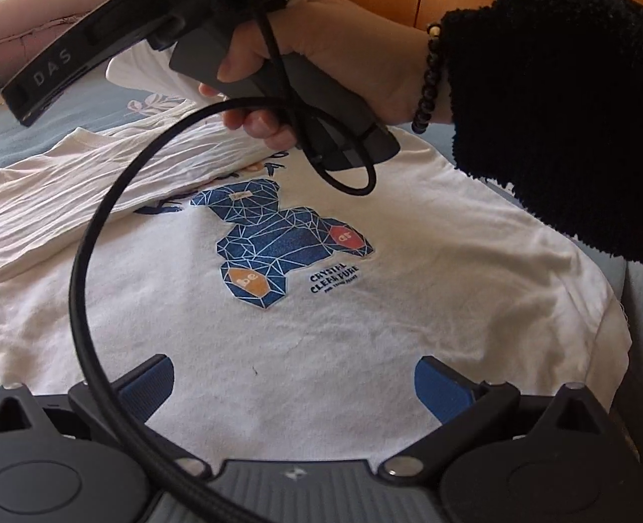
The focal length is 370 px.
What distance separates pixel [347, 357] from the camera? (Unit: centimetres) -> About 18.2 cm.
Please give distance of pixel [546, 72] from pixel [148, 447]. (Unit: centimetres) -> Somewhere around 17.2 cm.
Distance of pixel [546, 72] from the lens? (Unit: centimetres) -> About 11.0 cm.
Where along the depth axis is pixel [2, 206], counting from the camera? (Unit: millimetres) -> Roughly 228 mm from the viewpoint.
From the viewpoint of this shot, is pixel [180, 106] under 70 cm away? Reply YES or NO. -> YES
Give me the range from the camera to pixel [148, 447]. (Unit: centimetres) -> The depth is 6.2 cm.
